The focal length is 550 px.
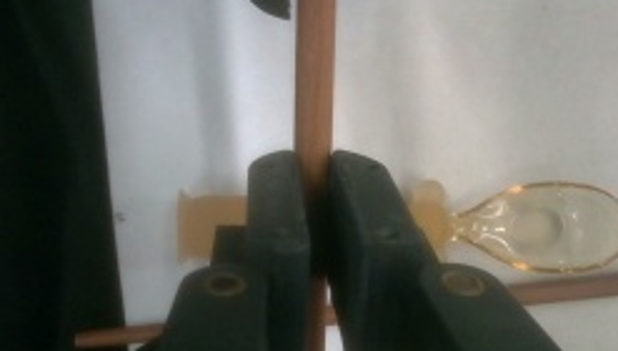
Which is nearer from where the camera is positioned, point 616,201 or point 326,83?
point 326,83

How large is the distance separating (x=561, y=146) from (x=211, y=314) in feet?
0.500

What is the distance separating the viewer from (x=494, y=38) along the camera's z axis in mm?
177

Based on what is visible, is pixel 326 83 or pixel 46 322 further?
pixel 46 322

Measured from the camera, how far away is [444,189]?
17.5cm

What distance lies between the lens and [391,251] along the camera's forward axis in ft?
0.233

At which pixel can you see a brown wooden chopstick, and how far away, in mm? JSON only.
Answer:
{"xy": [316, 18], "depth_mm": 86}

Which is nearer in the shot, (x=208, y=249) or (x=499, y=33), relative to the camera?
(x=208, y=249)

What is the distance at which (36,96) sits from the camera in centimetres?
17.9

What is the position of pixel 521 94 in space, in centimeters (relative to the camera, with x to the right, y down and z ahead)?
(6.7, -2.6, 17.8)

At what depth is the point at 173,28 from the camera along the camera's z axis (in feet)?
0.538

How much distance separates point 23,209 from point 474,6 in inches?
6.42

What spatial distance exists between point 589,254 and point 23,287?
0.184 m

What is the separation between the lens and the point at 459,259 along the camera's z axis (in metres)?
0.175

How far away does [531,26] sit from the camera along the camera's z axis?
0.179 m

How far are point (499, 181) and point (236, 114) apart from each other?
85 millimetres

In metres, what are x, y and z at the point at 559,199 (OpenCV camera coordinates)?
(0.079, 0.007, 0.179)

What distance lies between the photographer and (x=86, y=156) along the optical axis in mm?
163
